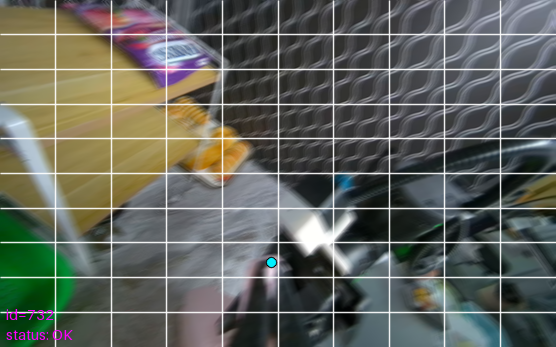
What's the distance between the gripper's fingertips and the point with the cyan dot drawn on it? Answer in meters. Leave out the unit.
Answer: 0.010
